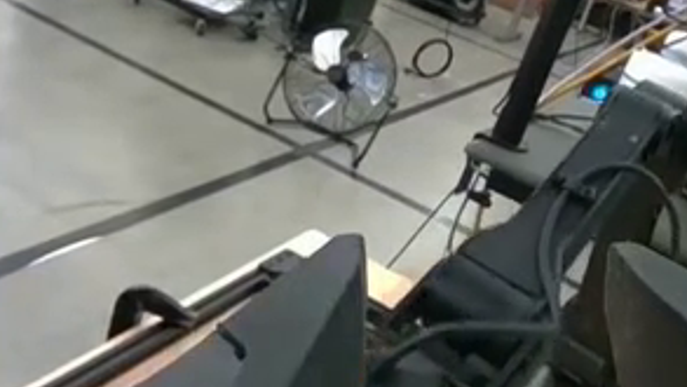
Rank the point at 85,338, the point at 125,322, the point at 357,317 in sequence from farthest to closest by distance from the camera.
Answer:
the point at 85,338 → the point at 125,322 → the point at 357,317

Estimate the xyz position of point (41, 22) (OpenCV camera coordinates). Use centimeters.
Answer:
(-150.5, -86.6, 393.6)

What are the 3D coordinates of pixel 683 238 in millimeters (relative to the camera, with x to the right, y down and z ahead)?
(464, 61, 996)

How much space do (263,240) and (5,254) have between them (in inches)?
31.27

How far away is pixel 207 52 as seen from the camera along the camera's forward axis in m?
4.182

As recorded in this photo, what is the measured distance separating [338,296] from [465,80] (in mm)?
4906

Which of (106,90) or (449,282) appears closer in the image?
(449,282)

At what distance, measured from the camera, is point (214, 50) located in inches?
167.53

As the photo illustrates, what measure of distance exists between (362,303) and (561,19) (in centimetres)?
106.5

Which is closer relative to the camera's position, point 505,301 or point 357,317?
point 357,317

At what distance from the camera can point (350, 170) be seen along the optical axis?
3368mm

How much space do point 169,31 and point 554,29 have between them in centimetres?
355.1

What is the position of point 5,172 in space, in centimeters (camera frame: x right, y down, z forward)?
(-111.3, -7.6, 265.8)

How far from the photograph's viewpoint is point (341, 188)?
10.415 feet

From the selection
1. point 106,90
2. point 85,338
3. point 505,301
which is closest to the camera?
point 505,301

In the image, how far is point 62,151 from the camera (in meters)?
2.878

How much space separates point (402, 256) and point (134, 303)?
208.2 cm

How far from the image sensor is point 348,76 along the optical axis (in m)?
3.485

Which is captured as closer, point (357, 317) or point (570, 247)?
point (357, 317)

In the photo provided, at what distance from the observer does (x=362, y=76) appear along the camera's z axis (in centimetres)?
348.0

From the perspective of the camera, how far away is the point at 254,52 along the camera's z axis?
14.368ft

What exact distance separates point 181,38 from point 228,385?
4.383 meters

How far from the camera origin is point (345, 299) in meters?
0.086
